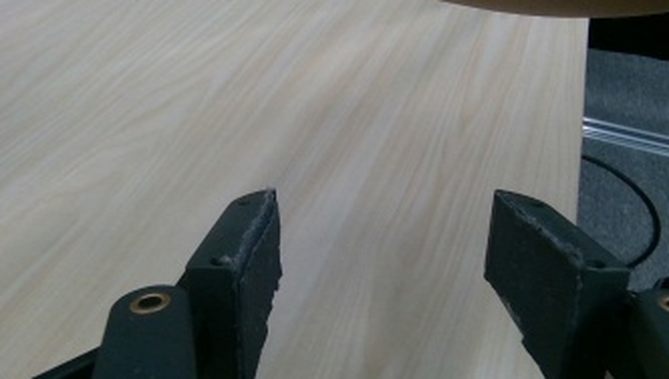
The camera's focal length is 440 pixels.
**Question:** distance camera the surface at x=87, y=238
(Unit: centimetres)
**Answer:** About 21.0 centimetres.

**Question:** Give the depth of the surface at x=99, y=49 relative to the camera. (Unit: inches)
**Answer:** 12.8 inches from the camera.

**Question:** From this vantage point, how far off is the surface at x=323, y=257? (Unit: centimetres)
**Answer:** Depth: 19.9 centimetres.

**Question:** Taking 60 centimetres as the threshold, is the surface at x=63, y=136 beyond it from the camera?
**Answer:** no

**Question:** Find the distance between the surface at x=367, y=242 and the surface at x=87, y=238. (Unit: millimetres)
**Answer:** Roughly 133 millimetres in a straight line.

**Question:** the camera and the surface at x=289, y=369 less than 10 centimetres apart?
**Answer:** no

